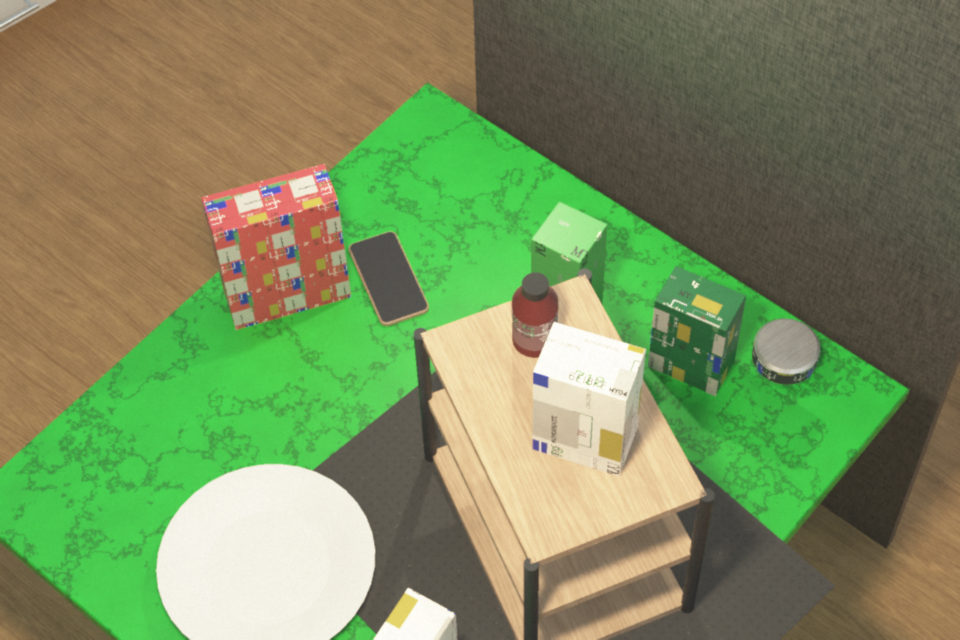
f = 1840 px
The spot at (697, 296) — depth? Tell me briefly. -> It's about 2.27 m away.
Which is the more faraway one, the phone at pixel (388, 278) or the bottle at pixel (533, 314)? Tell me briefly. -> The phone is further away.
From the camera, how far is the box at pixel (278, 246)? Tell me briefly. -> Its depth is about 2.33 m.
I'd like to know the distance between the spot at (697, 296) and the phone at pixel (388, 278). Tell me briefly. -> 0.44 m or so.
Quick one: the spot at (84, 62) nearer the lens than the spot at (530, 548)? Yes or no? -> No
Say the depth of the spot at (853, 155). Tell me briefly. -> Estimated at 2.32 m.
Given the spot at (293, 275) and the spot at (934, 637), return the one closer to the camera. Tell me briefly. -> The spot at (293, 275), by the look of it.
